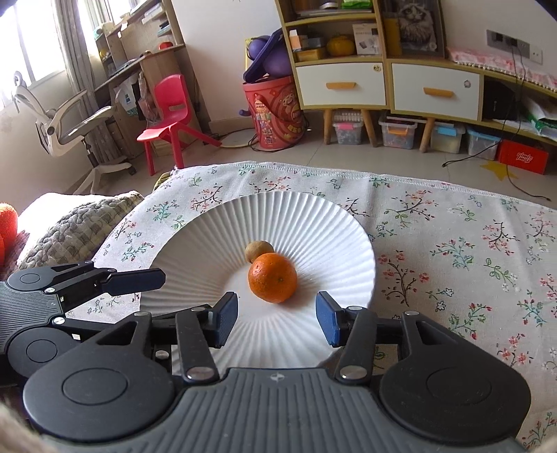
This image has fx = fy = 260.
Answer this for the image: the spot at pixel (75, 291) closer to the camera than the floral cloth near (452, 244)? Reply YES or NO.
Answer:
YES
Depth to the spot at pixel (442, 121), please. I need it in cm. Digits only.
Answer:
83.8
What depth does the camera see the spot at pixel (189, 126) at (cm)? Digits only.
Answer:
133.0
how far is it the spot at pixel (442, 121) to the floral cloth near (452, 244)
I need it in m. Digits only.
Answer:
0.926
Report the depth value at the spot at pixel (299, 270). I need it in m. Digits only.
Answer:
0.239
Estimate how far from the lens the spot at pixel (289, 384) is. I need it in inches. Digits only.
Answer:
2.1
